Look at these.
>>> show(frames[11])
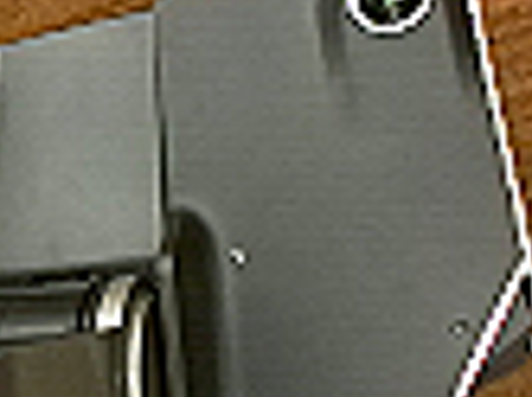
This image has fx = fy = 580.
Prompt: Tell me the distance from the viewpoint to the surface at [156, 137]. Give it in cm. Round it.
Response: 48 cm

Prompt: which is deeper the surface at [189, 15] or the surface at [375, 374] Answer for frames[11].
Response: The surface at [189, 15]

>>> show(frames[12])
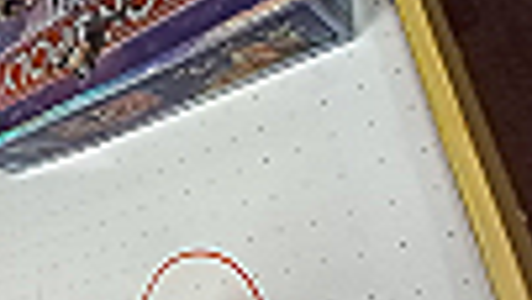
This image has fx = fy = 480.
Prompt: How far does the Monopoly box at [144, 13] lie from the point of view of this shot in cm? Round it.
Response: 33 cm

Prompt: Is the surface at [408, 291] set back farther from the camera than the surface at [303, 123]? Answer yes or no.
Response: No

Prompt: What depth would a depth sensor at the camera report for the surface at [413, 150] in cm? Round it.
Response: 27 cm

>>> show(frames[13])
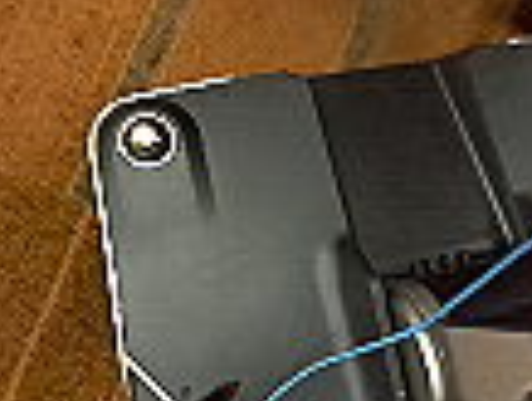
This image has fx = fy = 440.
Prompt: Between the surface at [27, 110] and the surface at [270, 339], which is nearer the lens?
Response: The surface at [270, 339]

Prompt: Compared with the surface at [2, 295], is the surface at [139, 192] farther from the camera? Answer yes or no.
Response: No

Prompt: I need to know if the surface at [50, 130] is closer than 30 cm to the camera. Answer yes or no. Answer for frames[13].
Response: No

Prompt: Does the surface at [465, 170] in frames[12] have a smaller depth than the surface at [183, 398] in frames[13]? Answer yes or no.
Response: Yes

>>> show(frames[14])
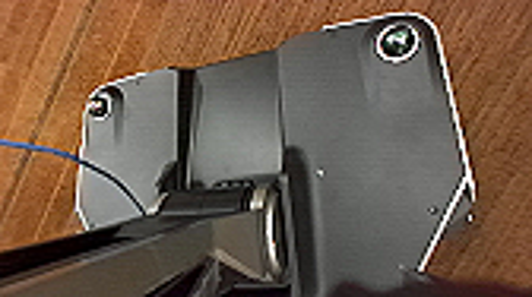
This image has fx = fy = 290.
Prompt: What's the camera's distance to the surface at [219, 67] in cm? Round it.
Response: 51 cm

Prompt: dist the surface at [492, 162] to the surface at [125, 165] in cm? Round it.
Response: 71 cm

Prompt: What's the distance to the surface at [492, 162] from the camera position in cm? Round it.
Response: 57 cm

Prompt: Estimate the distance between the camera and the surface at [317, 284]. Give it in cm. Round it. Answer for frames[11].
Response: 42 cm

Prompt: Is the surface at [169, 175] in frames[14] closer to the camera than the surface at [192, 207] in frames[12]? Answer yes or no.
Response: No

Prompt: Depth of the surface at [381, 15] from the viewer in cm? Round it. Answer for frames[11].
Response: 44 cm

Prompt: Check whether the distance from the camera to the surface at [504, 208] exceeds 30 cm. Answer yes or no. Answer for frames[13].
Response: Yes

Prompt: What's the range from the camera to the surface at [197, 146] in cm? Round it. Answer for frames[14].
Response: 53 cm

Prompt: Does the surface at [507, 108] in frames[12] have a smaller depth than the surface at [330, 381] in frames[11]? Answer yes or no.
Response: No

